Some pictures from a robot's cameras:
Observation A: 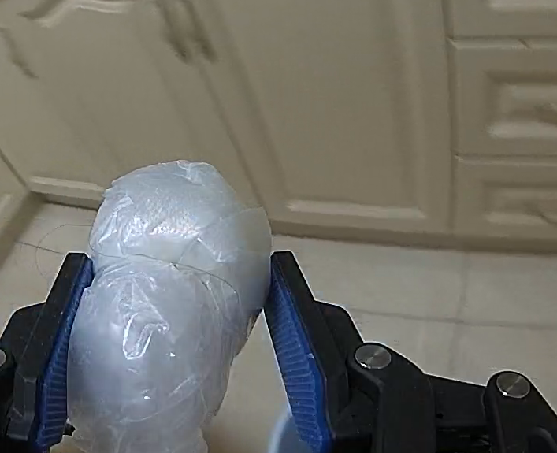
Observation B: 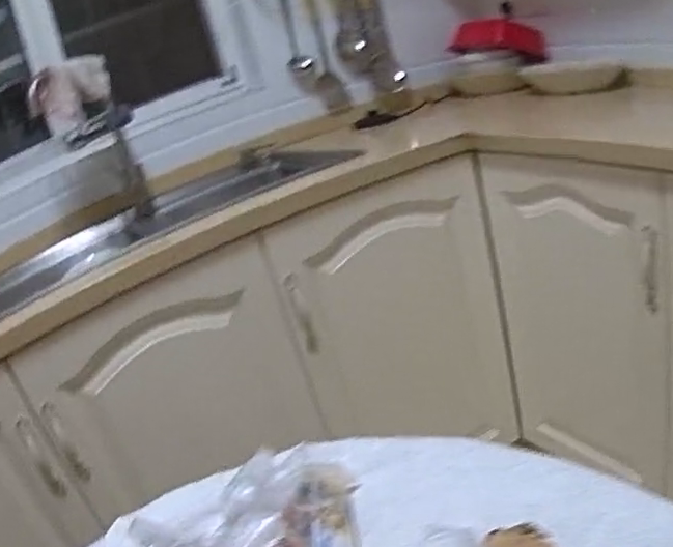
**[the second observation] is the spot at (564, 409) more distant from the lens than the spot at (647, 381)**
yes

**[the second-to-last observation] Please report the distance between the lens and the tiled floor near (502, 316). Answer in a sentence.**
The tiled floor near (502, 316) is at a depth of 96.5 centimeters.

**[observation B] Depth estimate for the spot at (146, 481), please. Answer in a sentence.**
Seen from the camera, the spot at (146, 481) lies at a depth of 102.0 centimeters.

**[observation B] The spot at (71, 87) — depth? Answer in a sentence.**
The depth of the spot at (71, 87) is 120.8 centimeters.

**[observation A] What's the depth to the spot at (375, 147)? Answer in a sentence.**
The spot at (375, 147) has a depth from the camera of 87.4 centimeters.

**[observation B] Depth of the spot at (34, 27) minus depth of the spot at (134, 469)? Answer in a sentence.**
The extra depth of the spot at (34, 27) over the spot at (134, 469) is 40.9 centimeters.

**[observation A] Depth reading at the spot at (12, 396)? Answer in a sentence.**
Seen from the camera, the spot at (12, 396) lies at a depth of 7.1 centimeters.

